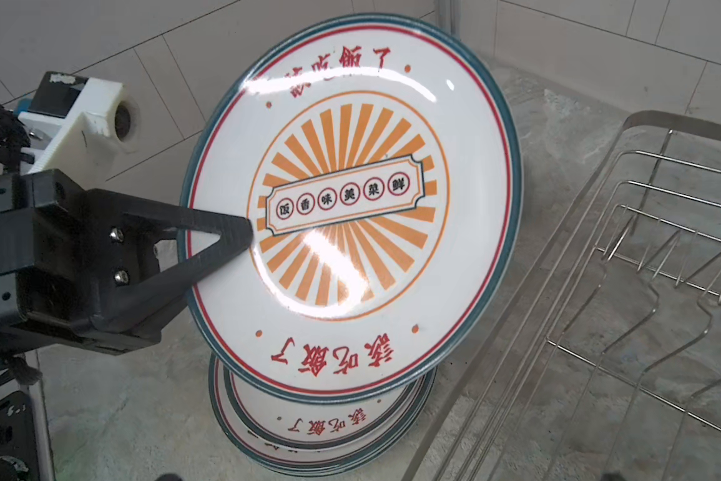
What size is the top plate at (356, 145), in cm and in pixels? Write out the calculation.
Actual span ≈ 17.9 cm
Opposite edges: (337, 19), (369, 396)
Apparent span = sqrt((369 - 337)^2 + (396 - 19)^2) = 378 px
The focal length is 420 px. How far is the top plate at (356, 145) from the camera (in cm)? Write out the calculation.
Distance from the camera = focal length * actual span / apparent span = 420 * 17.9 / 378 = 19.9 cm
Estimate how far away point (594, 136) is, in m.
0.52
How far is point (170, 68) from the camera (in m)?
0.54
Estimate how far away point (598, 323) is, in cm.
37.1
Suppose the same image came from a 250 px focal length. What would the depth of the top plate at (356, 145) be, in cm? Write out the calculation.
Distance from the camera = focal length * actual span / apparent span = 250 * 17.9 / 378 = 11.8 cm
